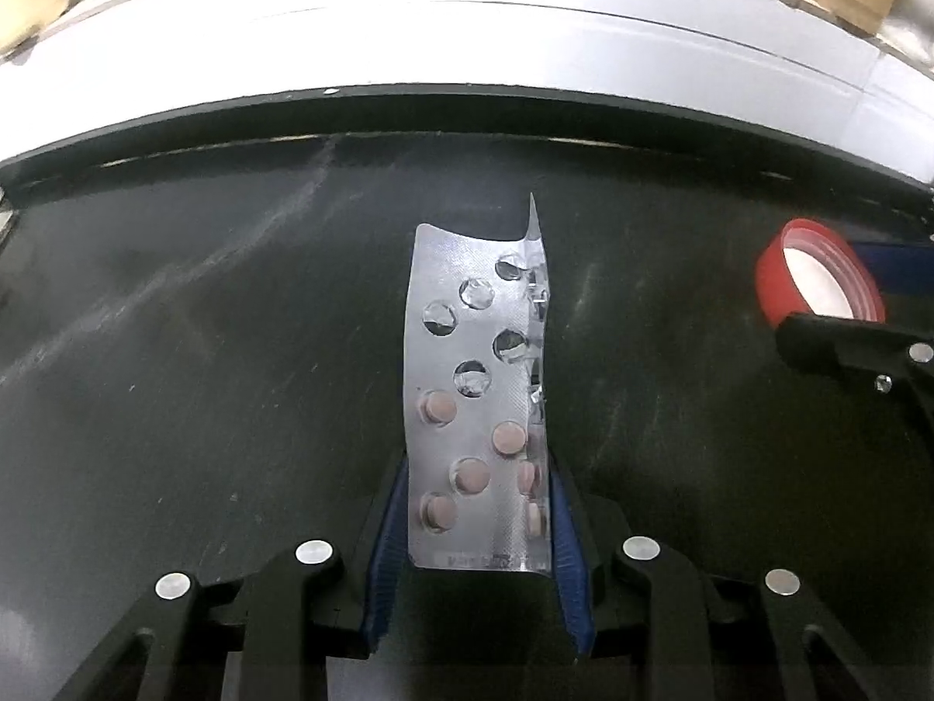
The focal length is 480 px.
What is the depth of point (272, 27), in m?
0.29
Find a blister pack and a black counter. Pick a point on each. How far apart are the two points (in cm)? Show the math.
Blister pack: at (476, 407), depth: about 12.1 cm
Black counter: at (160, 383), depth: about 24.2 cm
Gap across the image: about 18.7 cm
Depth gap = 24.2 - 12.1 = 12.1 cm
Straight-line distance = sqrt(gap across the image^2 + depth gap^2) = sqrt(18.7^2 + 12.1^2) = 22.3 cm
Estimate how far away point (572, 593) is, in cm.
7.8
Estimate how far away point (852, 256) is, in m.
0.13
